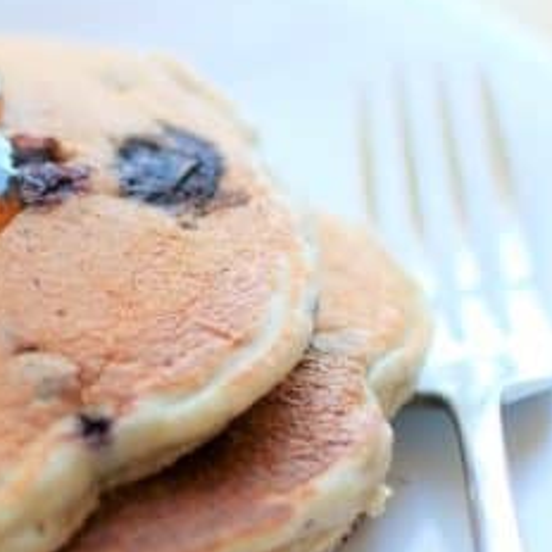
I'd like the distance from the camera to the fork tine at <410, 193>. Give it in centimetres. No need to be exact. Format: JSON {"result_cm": 41}
